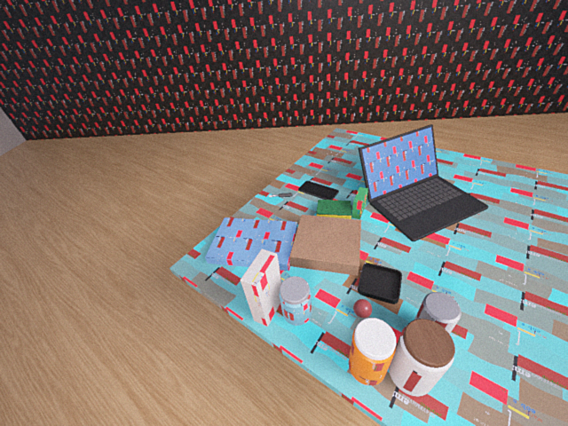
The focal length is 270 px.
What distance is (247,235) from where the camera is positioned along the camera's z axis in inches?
33.34

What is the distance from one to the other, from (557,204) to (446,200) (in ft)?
1.075

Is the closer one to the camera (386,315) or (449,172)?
(386,315)

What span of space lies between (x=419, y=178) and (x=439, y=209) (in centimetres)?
15.4

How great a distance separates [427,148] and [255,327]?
2.729 feet

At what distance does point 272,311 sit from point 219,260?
233 mm

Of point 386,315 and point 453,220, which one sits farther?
point 453,220

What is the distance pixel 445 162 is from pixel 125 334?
5.494 ft

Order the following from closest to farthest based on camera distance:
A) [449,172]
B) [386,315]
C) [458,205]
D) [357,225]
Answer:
[386,315] → [357,225] → [458,205] → [449,172]

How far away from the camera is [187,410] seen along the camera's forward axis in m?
1.100

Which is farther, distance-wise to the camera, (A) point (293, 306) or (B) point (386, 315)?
(B) point (386, 315)

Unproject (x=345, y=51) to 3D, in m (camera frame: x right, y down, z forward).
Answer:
(0.559, -1.469, 2.473)

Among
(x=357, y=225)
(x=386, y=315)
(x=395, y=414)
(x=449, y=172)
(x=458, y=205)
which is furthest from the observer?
(x=449, y=172)

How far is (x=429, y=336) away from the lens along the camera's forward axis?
1.493 ft

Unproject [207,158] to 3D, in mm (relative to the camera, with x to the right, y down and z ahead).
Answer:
(-745, -530, 2647)

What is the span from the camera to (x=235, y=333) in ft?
4.332

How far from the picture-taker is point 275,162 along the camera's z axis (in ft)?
8.094

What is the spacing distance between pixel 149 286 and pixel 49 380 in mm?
557

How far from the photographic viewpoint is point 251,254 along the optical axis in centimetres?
78.9

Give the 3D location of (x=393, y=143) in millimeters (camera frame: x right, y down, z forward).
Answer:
(372, -236, 925)

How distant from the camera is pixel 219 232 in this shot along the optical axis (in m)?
0.867

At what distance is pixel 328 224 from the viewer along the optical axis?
0.825 meters

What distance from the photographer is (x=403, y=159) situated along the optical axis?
3.113 ft
